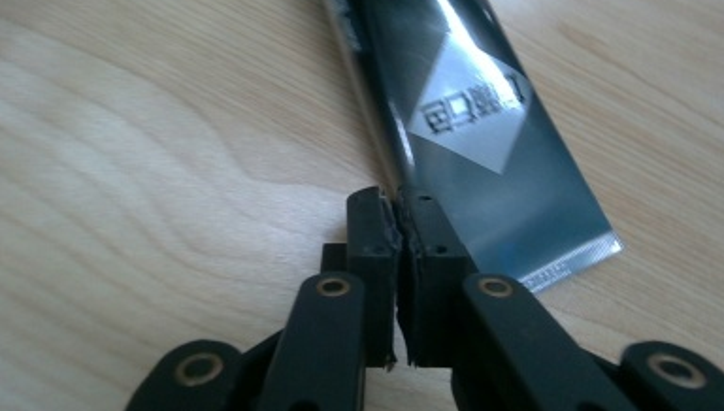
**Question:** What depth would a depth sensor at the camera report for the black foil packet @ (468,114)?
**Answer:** About 11.4 centimetres

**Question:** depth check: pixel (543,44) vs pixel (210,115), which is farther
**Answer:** Pixel (543,44)

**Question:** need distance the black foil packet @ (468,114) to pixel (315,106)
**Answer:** About 4.6 centimetres

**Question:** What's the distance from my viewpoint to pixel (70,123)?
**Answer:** About 11.1 centimetres

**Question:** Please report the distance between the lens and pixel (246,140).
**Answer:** About 11.9 centimetres

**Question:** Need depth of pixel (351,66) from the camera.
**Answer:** About 11.5 centimetres

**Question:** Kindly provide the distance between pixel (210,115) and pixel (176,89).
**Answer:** About 1.3 centimetres

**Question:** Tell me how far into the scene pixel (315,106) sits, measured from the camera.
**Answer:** About 12.6 centimetres

